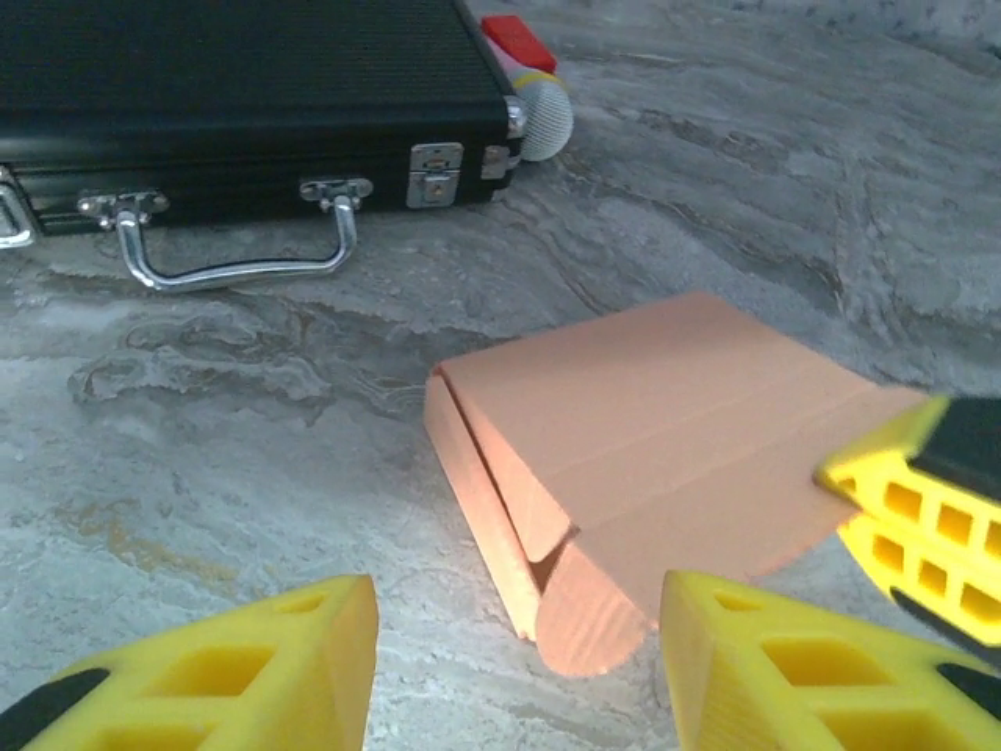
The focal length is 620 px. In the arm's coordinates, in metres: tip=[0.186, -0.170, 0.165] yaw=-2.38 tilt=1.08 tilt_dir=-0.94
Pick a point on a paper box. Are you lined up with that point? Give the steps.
Paper box: pixel (627, 446)
Where the gripper would land if lowered vertically: (409, 718)
Error right in the picture ≈ 0.056 m
Error up in the picture ≈ 0.074 m
Picture right, in the arm's axes = (cos(yaw), sin(yaw)) = (cos(-2.38), sin(-2.38)) = (-0.724, -0.690)
Picture up, in the arm's axes = (-sin(yaw), cos(yaw)) = (0.690, -0.724)
Move = error right × picture right + error up × picture up = 0.056 × (-0.724, -0.690) + 0.074 × (0.690, -0.724) = (0.011, -0.092) m
Target = tip + move = (0.186, -0.170) + (0.011, -0.092) = (0.197, -0.262) m
Length of the move = √(0.011² + (-0.092)²) = 0.093 m
Lined up (within 0.02 m)? 0.093 ≥ 0.02, so no
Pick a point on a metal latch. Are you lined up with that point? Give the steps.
Metal latch: pixel (435, 163)
Where the gripper would land if lowered vertically: (409, 718)
Error right in the picture ≈ -0.017 m (as if seen from straight overhead; perspective puts the point's pixel right of the landing spot)
Error up in the picture ≈ 0.246 m
Picture right, in the arm's axes = (cos(yaw), sin(yaw)) = (cos(-2.38), sin(-2.38)) = (-0.724, -0.690)
Picture up, in the arm's axes = (-sin(yaw), cos(yaw)) = (0.690, -0.724)
Move = error right × picture right + error up × picture up = -0.017 × (-0.724, -0.690) + 0.246 × (0.690, -0.724) = (0.182, -0.166) m
Target = tip + move = (0.186, -0.170) + (0.182, -0.166) = (0.368, -0.336) m
Length of the move = √(0.182² + (-0.166)²) = 0.246 m
Lined up (within 0.02 m)? 0.246 ≥ 0.02, so no
